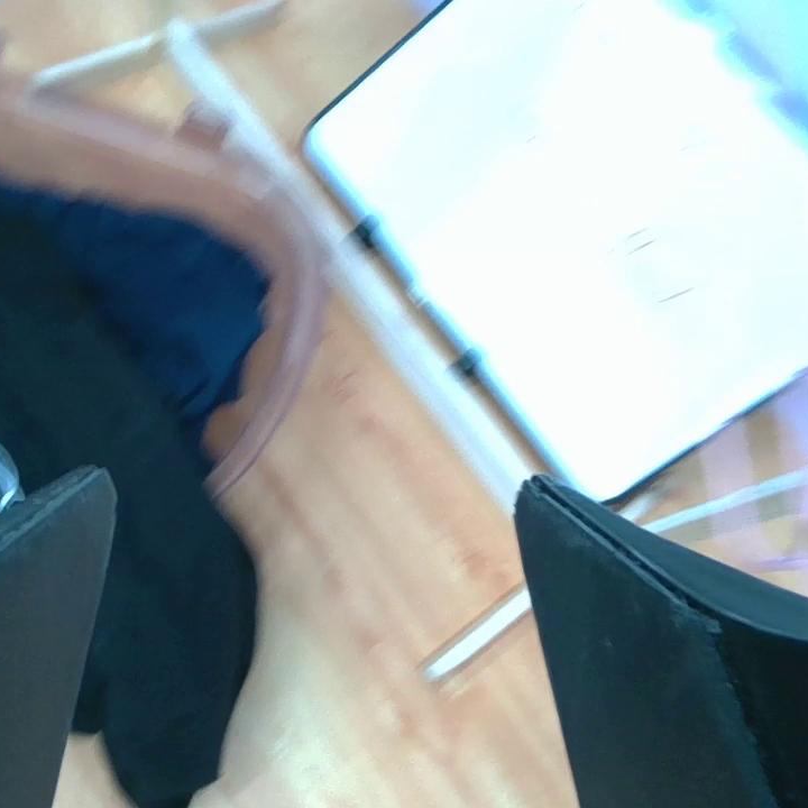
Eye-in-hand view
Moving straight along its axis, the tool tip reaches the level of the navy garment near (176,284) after 35 centimetres.
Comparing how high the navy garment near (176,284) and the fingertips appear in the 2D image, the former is higher.
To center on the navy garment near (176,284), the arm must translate left.
